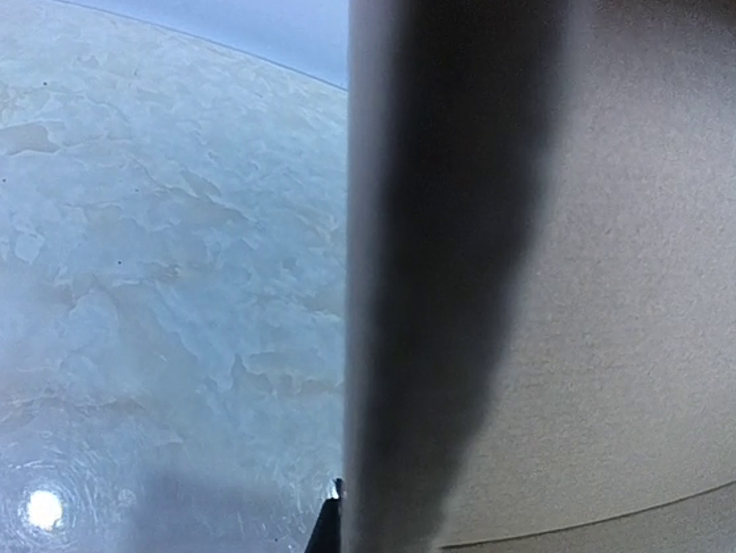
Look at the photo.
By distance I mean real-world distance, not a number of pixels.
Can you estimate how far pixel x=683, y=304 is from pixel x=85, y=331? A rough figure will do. 21 cm
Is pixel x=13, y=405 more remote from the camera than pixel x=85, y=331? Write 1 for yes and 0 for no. 0
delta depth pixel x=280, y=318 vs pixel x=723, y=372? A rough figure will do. 15 cm
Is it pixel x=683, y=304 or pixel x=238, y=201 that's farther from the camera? Pixel x=238, y=201
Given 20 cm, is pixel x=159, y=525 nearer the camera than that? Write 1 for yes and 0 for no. 1
